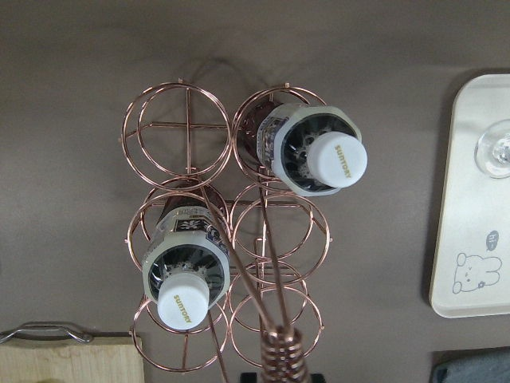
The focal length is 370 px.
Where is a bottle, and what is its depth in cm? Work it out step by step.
Position in the image: (185, 267)
Edge pixels: (147, 250), (229, 280)
Size in the image = √((229 - 147)² + (280 - 250)²) = 87 px
Real size ≈ 6.3 cm
Depth = focal length × real size / size in the image = 370 × 6.3 / 87 = 26.8 cm
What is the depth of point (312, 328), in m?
0.492
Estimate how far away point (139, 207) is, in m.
0.425
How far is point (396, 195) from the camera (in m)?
0.443
